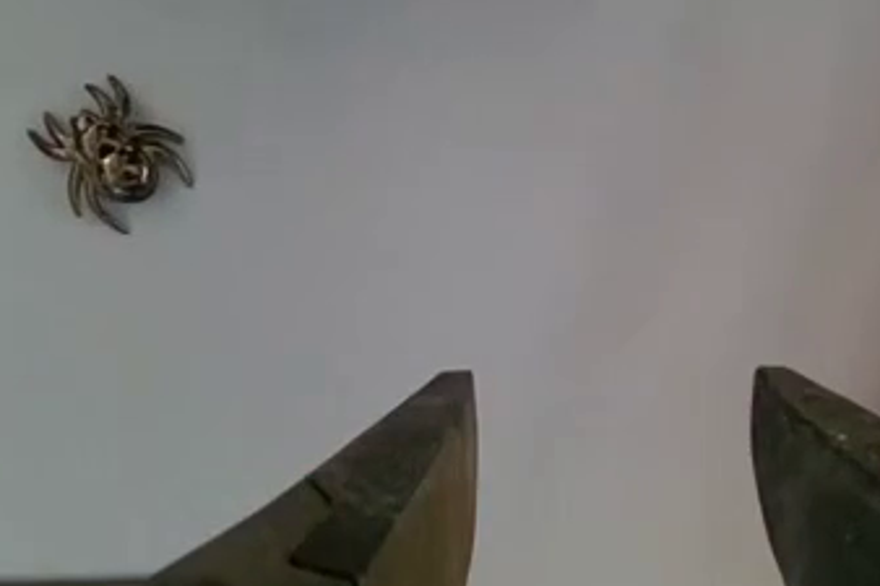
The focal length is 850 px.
The up/down move of the end effector in its own frame that lines it up with the small dark spider is 2 centimeters up.
Relative to the end effector, the small dark spider falls on the left.
The fingertips would draw level with the small dark spider after a forward move of 9 centimeters.
